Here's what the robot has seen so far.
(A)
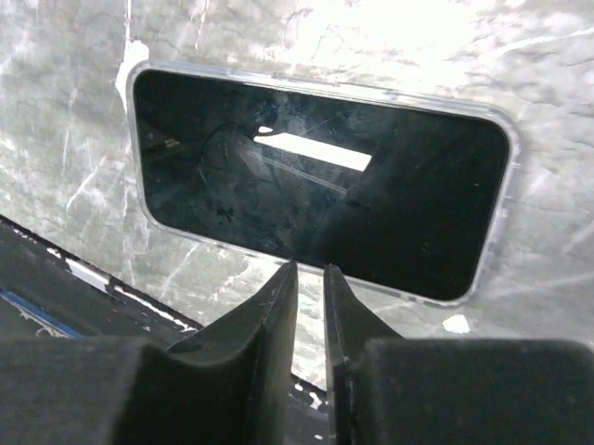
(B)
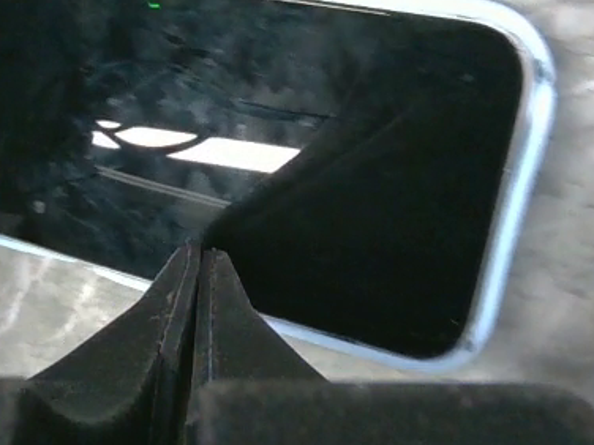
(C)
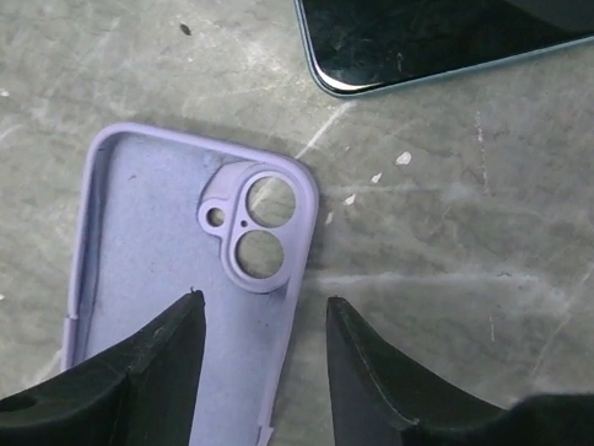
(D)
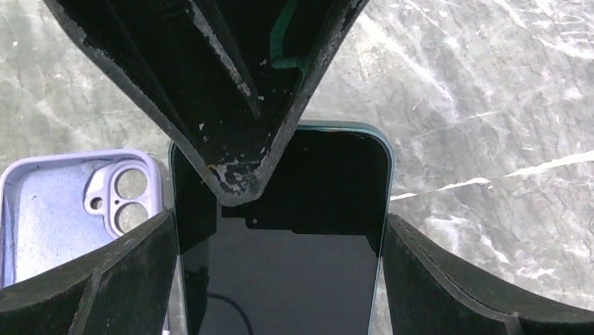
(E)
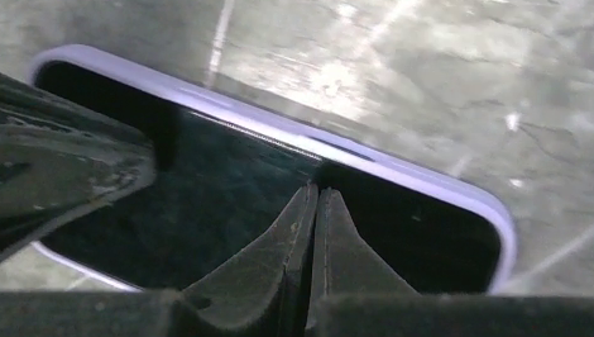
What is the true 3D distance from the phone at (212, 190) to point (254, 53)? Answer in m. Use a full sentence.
A string stretched from the phone at (212, 190) to point (254, 53) would measure 0.044 m.

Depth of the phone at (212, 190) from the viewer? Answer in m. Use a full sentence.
The phone at (212, 190) is at a depth of 0.170 m.

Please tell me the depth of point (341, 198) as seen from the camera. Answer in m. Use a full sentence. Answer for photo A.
Looking through the camera, point (341, 198) is about 0.157 m away.

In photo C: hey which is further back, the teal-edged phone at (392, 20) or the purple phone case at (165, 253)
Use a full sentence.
Checking the teal-edged phone at (392, 20) against the purple phone case at (165, 253), the farther from the camera turns out to be the purple phone case.

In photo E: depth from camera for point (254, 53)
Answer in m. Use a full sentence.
The picture puts point (254, 53) at a depth of 0.156 m.

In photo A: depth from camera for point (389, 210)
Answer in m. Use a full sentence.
The picture puts point (389, 210) at a depth of 0.151 m.

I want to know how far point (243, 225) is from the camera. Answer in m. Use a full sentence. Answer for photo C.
Point (243, 225) appears at a camera distance of 0.175 m.

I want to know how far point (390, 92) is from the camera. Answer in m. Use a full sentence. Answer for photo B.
The estimated depth of point (390, 92) from the camera is 0.129 m.

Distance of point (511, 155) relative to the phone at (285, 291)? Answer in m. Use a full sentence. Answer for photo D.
The 3D distance between the phone at (285, 291) and point (511, 155) comes to 0.155 m.

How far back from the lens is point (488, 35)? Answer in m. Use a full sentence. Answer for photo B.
Point (488, 35) sits 0.120 m from the camera.

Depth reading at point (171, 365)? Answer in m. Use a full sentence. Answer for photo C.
Judging by eye, point (171, 365) is 0.101 m from the camera.

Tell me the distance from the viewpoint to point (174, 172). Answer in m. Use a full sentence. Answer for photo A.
Looking through the camera, point (174, 172) is about 0.179 m away.

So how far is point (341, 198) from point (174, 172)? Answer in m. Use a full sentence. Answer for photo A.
Point (174, 172) lies at a distance from point (341, 198) of about 0.075 m.

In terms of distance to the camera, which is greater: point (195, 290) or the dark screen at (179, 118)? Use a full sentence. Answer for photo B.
Of point (195, 290) and the dark screen at (179, 118), the one sitting further away is the dark screen at (179, 118).

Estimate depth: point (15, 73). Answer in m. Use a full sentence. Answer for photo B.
The distance from the camera to point (15, 73) is 0.153 m.

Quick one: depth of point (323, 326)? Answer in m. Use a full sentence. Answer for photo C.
Seen from the camera, point (323, 326) lies at a depth of 0.178 m.

